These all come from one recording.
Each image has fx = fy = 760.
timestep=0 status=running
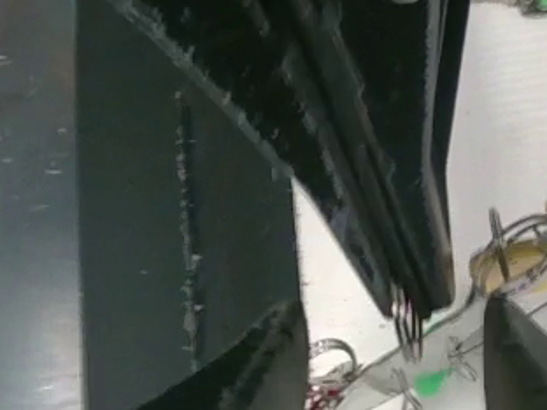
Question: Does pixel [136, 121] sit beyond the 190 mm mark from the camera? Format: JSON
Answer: {"result": true}

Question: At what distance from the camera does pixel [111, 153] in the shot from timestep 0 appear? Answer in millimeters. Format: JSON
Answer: {"result_mm": 454}

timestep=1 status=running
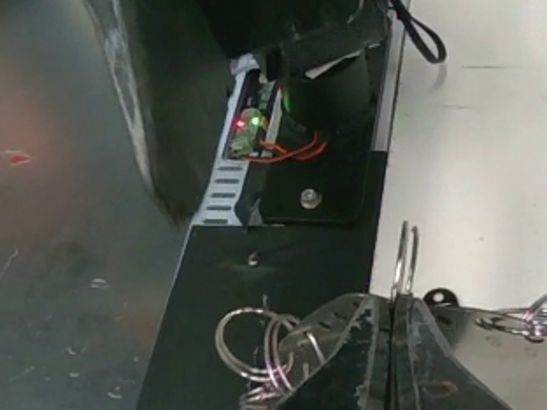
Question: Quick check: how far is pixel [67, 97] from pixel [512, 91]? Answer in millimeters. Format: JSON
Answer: {"result_mm": 345}

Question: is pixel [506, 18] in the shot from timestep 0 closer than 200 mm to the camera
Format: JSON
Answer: {"result": false}

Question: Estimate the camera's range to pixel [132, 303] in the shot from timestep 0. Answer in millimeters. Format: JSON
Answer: {"result_mm": 433}

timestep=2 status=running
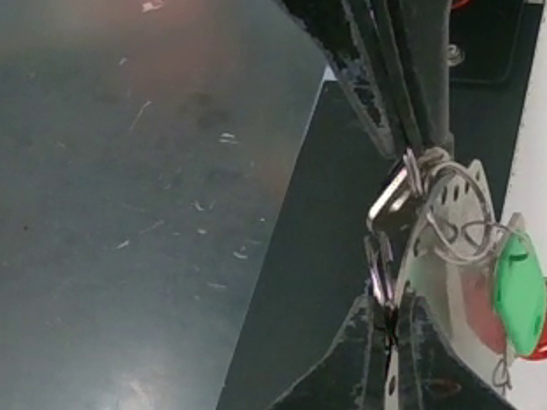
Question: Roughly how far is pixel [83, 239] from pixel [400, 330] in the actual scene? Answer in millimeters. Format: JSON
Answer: {"result_mm": 398}

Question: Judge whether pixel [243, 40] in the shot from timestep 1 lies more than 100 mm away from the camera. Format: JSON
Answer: {"result": true}

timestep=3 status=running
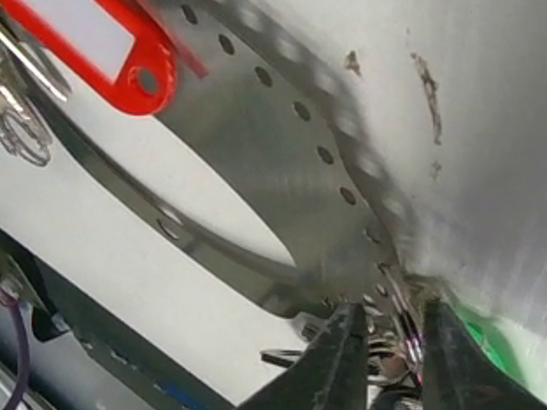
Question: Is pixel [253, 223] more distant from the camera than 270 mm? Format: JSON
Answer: {"result": false}

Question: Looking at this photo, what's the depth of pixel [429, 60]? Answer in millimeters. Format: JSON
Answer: {"result_mm": 116}

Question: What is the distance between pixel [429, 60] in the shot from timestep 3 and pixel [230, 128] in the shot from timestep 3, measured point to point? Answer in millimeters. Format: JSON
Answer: {"result_mm": 56}

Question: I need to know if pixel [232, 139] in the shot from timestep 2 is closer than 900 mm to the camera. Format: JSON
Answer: {"result": true}

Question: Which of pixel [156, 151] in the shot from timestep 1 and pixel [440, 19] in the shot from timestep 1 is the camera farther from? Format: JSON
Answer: {"result": "pixel [440, 19] in the shot from timestep 1"}

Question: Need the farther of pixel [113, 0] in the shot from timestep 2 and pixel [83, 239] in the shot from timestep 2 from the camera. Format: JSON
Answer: {"result": "pixel [113, 0] in the shot from timestep 2"}

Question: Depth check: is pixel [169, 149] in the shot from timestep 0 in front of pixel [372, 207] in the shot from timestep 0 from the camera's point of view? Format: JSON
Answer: {"result": false}

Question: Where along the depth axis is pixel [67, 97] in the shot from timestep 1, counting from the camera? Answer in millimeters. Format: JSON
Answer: {"result_mm": 629}

